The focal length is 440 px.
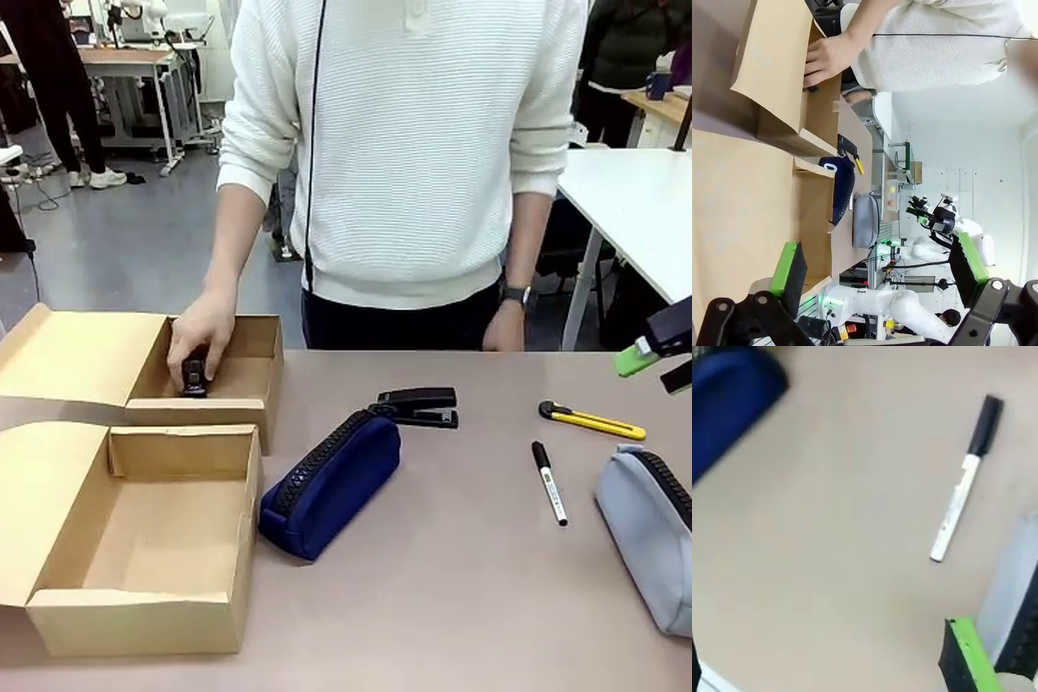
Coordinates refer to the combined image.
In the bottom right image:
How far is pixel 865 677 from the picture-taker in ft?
1.246

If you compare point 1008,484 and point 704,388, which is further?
point 704,388

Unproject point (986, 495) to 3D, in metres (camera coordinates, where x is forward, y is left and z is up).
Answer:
(0.342, -0.097, 0.019)

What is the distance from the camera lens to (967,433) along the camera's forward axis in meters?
0.349

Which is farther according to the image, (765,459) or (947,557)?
(765,459)

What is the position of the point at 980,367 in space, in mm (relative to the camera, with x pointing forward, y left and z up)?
(344, -99, 124)

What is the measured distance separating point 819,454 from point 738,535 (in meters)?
0.122

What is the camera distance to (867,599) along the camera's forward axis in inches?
14.99

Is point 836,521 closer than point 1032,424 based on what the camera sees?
No

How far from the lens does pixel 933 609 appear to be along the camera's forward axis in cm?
35.8

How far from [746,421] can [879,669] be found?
268mm

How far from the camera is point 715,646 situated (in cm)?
45.1

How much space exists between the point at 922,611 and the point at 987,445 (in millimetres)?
144

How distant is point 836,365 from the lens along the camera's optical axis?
1.302ft

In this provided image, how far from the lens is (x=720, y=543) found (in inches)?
17.66

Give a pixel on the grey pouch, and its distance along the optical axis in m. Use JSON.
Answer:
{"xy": [1036, 610], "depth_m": 0.242}

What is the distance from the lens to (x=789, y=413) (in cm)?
41.6

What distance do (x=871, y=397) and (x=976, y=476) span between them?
0.383ft
